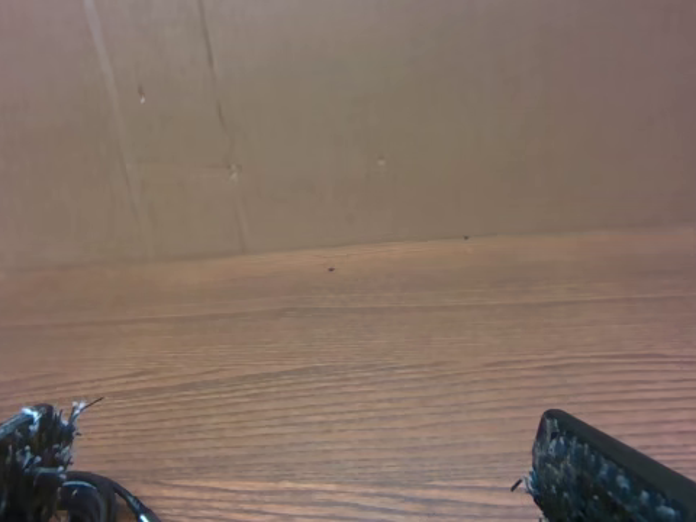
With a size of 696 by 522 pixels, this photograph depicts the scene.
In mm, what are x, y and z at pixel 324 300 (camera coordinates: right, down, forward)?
(-27, 44, 516)

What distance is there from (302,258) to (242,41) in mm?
275

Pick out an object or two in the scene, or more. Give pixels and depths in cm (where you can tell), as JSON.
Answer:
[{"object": "brown cardboard wall", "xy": [429, 118], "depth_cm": 57.4}, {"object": "dark curved cord", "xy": [109, 499]}]

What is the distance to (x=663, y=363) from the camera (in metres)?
0.384

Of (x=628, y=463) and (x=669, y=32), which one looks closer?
(x=628, y=463)

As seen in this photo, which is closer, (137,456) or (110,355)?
(137,456)

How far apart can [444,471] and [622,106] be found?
47.6cm

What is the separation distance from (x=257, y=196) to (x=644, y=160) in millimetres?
475

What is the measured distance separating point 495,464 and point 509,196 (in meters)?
0.383

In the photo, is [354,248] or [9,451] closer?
[9,451]

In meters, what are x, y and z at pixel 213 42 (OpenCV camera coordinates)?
(-0.160, -0.260, 0.545)

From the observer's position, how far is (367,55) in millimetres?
546

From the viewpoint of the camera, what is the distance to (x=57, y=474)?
0.273 ft

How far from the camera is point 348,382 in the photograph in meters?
0.391

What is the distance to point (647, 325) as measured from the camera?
1.405ft

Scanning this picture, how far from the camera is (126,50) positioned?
550mm

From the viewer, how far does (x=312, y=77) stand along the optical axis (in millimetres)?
558

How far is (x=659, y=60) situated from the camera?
1.776 feet
